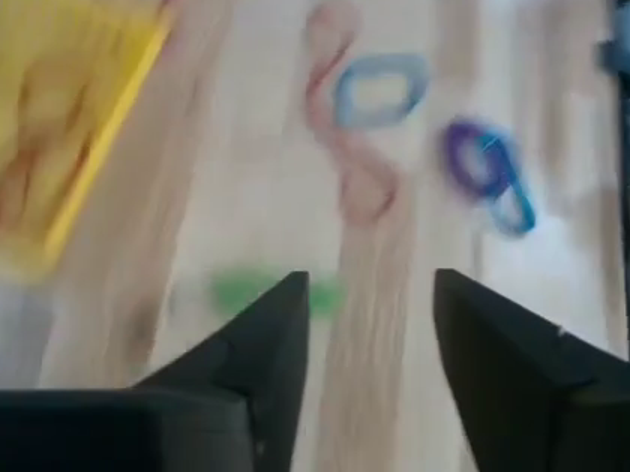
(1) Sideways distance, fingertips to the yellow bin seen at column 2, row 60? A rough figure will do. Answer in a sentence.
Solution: Compared with the fingertips, the yellow bin seen at column 2, row 60 sits off to the side by 6 inches to the left.
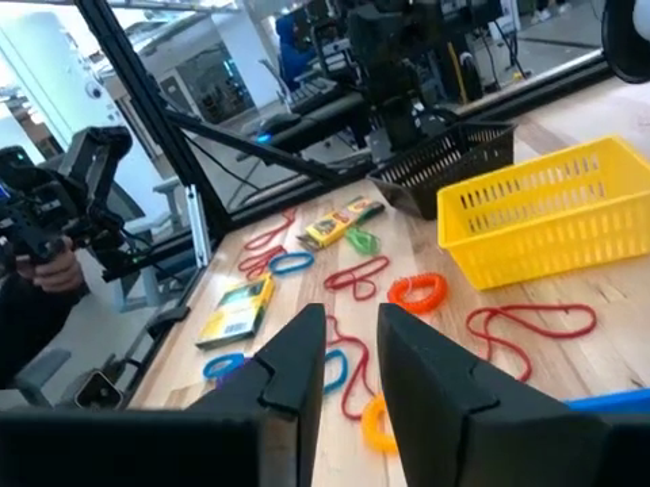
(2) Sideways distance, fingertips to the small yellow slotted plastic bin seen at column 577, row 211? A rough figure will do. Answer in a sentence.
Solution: Compared with the fingertips, the small yellow slotted plastic bin seen at column 577, row 211 sits off to the side by 7 inches to the right.
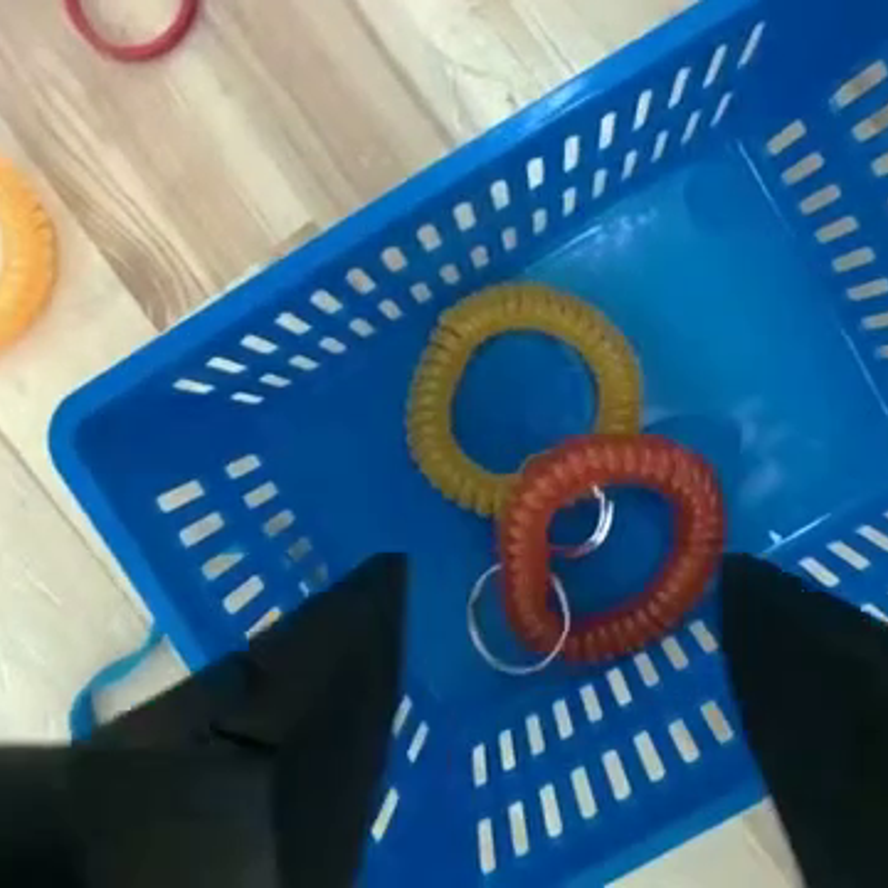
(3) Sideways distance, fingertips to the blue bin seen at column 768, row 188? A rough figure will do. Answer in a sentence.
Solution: Compared with the fingertips, the blue bin seen at column 768, row 188 sits off to the side by 2 inches to the right.
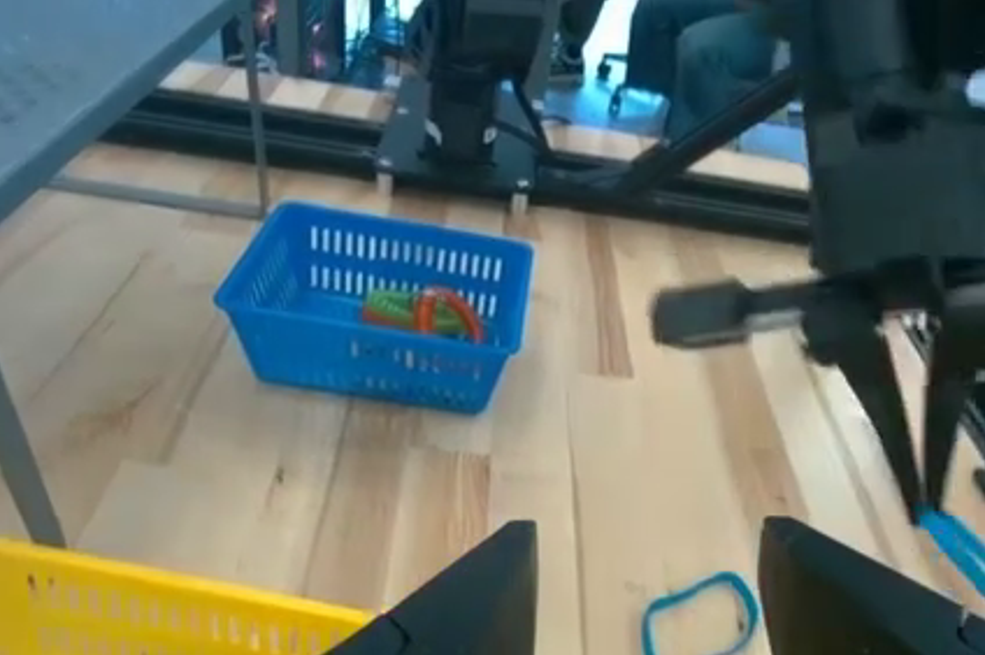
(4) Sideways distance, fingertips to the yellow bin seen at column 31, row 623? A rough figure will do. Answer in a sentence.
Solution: Compared with the fingertips, the yellow bin seen at column 31, row 623 sits off to the side by 8 inches to the left.
